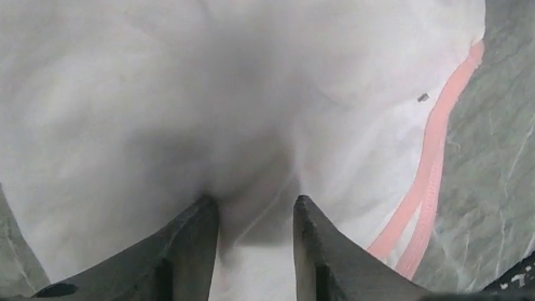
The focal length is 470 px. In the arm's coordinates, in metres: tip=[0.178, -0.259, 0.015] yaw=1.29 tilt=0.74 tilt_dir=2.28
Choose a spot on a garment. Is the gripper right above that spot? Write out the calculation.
Garment: at (208, 39)
Spot straight below the gripper: (247, 199)
Error right in the image ≈ -0.012 m
Error up in the image ≈ 0.051 m
Image right, in the arm's axes = (cos(yaw), sin(yaw)) = (cos(1.29), sin(1.29)) = (0.277, 0.961)
Image up, in the arm's axes = (-sin(yaw), cos(yaw)) = (-0.961, 0.277)
Move = error right × image right + error up × image up = -0.012 × (0.277, 0.961) + 0.051 × (-0.961, 0.277) = (-0.052, 0.003) m
Target = tip + move = (0.178, -0.259) + (-0.052, 0.003) = (0.126, -0.256) m
Distance to move = √((-0.052)² + 0.003²) = 0.052 m
Lined up (within 0.02 m)? 0.052 ≥ 0.02, so no
